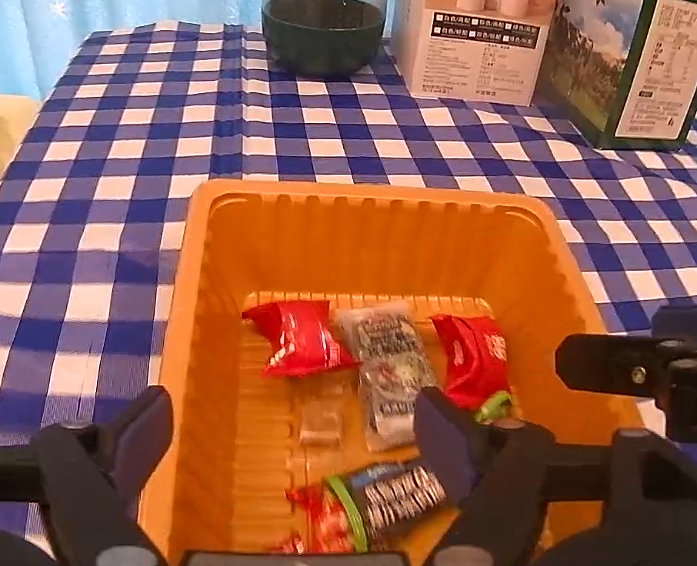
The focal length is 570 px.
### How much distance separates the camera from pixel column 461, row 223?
roughly 13.2 in

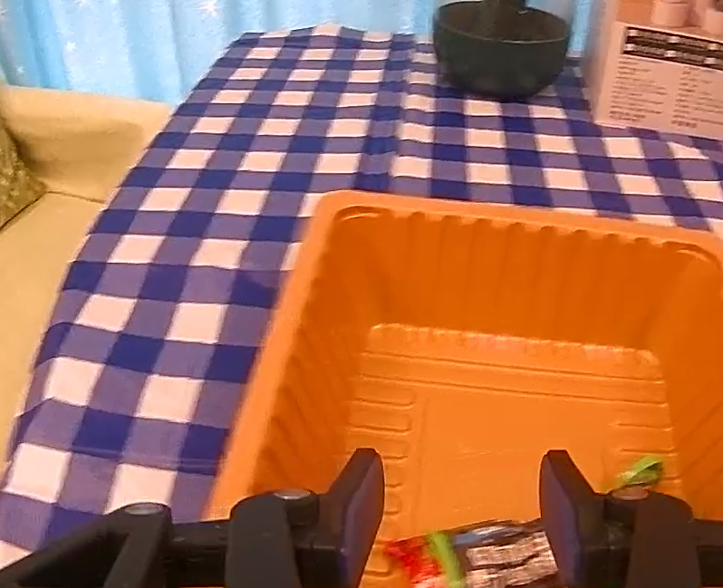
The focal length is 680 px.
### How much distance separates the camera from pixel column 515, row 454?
roughly 11.7 in

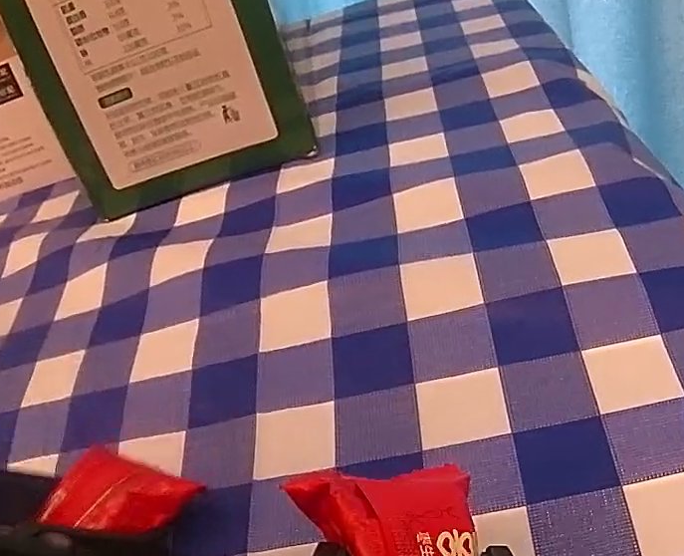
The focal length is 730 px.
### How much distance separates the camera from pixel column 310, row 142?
roughly 14.9 in

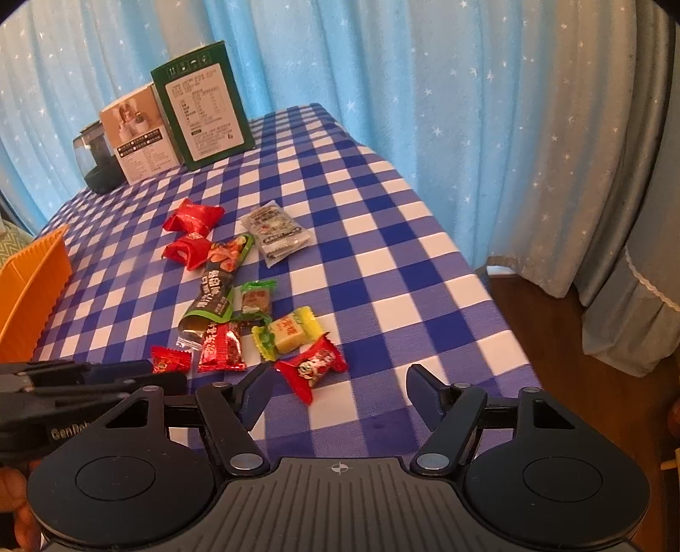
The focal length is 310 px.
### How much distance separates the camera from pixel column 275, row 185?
roughly 14.9 in

